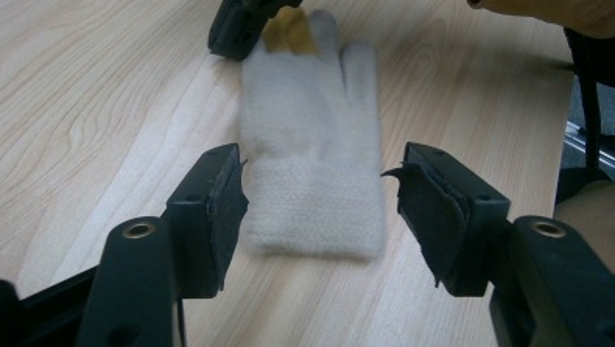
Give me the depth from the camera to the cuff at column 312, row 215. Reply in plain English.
Close to 19 cm.

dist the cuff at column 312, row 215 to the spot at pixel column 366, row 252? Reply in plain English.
About 4 cm.

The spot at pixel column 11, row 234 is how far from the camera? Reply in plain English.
Somewhere near 16 cm.

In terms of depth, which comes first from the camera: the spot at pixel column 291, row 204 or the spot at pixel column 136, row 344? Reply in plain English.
Pretty sure it's the spot at pixel column 136, row 344.

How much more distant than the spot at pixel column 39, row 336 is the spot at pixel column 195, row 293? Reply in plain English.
The gap is 2 cm.

